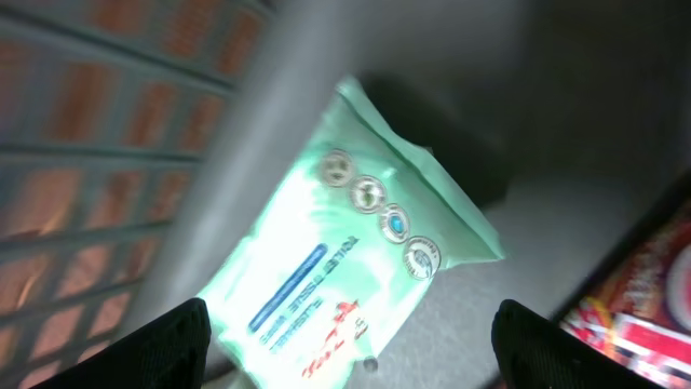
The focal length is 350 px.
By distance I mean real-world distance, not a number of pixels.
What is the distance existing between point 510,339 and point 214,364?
0.506ft

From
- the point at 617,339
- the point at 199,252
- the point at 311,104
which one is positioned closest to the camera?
the point at 617,339

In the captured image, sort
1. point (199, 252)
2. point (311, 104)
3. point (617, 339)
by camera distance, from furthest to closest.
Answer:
point (199, 252), point (311, 104), point (617, 339)

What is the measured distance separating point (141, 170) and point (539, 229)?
0.497ft

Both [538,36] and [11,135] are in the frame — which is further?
[538,36]

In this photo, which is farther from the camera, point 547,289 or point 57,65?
point 547,289

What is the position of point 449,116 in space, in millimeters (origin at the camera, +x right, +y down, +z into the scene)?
(39, -30, 135)

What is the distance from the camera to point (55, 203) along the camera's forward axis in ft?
0.370

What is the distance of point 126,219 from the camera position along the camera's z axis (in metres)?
0.142

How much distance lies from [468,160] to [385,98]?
40 millimetres

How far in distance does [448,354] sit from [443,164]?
0.079m

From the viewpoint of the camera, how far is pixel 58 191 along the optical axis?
0.111 meters

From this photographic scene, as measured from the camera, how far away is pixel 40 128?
0.096 metres

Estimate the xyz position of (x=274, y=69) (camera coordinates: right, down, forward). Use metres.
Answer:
(-0.031, -0.053, 0.150)

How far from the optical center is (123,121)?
115 millimetres

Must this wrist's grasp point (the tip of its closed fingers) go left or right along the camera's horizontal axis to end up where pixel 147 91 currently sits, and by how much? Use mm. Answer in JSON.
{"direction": "left", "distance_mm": 65}

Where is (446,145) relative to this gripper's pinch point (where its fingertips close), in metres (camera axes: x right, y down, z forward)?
(0.039, -0.053, 0.041)

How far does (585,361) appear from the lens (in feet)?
0.201

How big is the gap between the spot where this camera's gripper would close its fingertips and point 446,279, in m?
0.063

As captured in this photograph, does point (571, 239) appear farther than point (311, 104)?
No

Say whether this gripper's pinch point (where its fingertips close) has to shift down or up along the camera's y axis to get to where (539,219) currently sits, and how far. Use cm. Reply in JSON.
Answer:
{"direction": "up", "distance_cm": 2.4}

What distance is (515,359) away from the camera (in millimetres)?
82

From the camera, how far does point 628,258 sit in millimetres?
118

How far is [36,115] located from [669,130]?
19.1cm

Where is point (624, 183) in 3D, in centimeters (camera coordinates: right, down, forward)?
(9.5, -0.4, 11.9)

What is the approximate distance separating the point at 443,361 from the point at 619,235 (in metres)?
0.082

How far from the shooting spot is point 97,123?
4.25 inches
